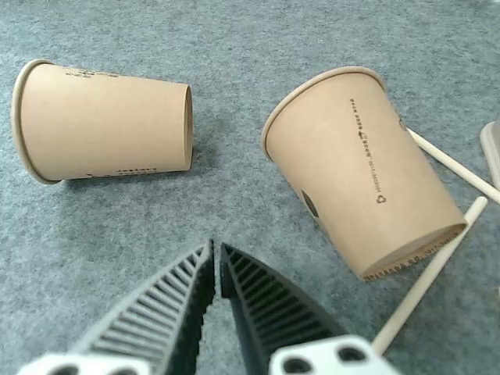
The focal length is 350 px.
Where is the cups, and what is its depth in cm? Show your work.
Location: (102, 121)
Edges: (101, 73), (101, 176)
Apparent span = 176 − 73 = 103 px
True span ≈ 5.8 cm
Distance = focal length × true span / apparent span = 350 × 5.8 / 103 = 19.7 cm
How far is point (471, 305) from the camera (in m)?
0.173
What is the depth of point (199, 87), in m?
0.279
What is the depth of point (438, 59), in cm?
28.4
